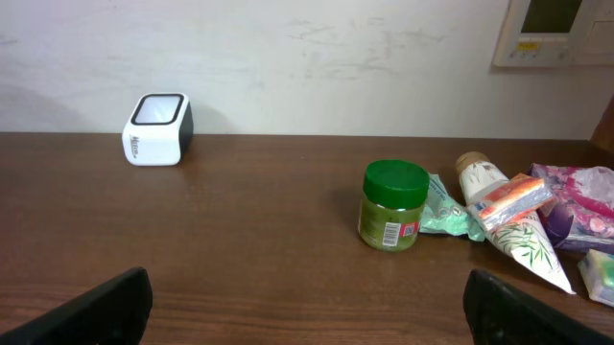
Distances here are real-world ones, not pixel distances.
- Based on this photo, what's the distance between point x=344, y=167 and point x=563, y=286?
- about 12.3 in
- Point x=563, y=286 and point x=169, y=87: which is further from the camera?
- point x=169, y=87
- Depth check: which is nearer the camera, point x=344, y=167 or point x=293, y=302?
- point x=293, y=302
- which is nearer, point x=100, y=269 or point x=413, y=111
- point x=100, y=269
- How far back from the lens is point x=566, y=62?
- about 21.9 in
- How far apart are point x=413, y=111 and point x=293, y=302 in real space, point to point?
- about 18.1 in
